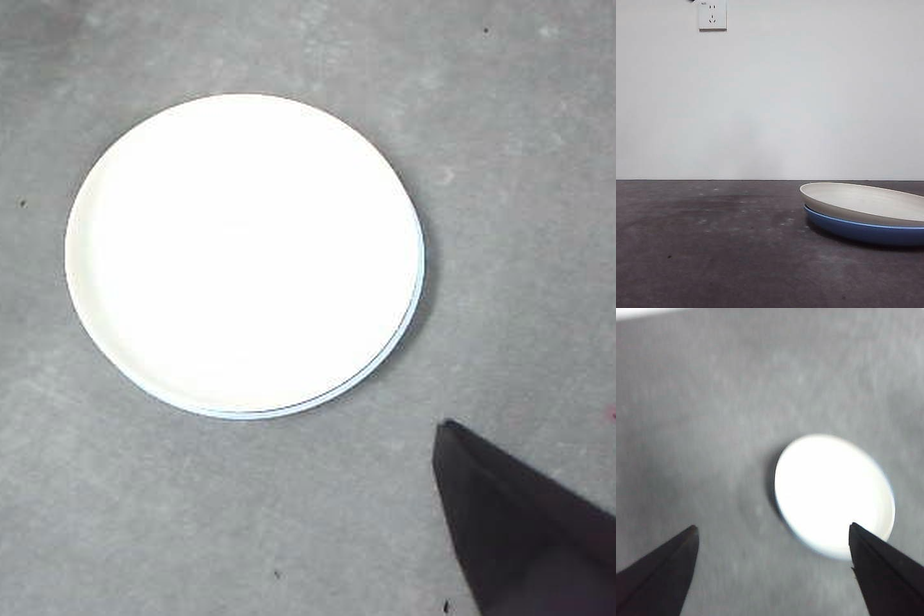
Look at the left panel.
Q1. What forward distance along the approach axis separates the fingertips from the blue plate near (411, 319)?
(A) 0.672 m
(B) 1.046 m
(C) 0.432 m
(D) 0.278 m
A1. D

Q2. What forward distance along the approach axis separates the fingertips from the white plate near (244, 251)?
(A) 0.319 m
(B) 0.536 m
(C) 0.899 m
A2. A

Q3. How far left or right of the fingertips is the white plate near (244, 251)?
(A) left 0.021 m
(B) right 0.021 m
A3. B

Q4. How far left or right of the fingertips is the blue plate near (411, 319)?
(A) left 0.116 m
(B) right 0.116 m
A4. B

